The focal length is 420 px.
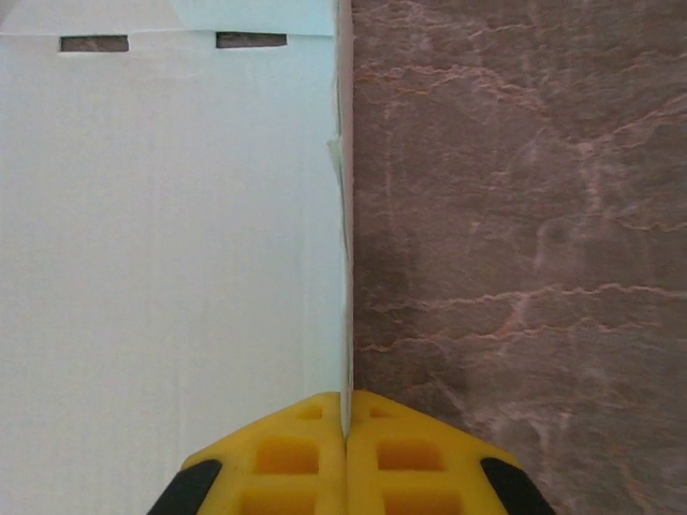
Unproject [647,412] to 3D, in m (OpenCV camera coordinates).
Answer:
(0.078, 0.041, 0.108)

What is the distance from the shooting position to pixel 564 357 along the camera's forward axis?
0.109 meters

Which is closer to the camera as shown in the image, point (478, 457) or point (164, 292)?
point (478, 457)

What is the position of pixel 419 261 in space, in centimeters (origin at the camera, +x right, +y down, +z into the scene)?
(1.9, 0.2, 11.2)

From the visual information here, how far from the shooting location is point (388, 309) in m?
0.112

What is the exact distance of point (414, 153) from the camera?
11.4 cm

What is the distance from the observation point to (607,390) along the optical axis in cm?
10.8

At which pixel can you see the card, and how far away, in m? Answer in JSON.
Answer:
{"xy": [172, 237], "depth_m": 0.114}

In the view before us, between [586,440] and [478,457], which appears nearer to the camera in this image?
[478,457]

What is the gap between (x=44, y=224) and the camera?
4.58 inches

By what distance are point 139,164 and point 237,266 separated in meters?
0.040

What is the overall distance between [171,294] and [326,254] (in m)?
0.044

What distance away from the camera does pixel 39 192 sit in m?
0.117

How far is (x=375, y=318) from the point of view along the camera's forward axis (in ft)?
0.366

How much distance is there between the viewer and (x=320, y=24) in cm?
11.6

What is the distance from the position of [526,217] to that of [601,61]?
0.156 ft

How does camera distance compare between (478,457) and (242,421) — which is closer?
(478,457)

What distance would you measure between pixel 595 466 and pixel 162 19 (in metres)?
0.169
